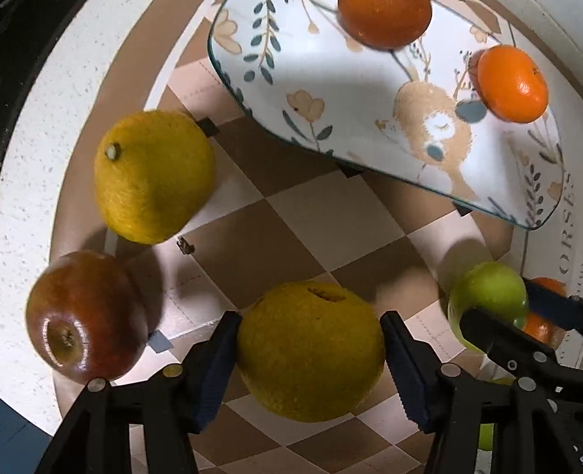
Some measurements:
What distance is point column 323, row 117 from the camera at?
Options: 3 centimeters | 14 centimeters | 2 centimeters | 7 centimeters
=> 14 centimeters
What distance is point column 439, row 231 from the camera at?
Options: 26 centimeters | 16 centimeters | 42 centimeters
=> 16 centimeters
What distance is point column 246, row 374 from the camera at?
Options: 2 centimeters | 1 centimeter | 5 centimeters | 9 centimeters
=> 9 centimeters
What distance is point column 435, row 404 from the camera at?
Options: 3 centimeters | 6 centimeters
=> 6 centimeters
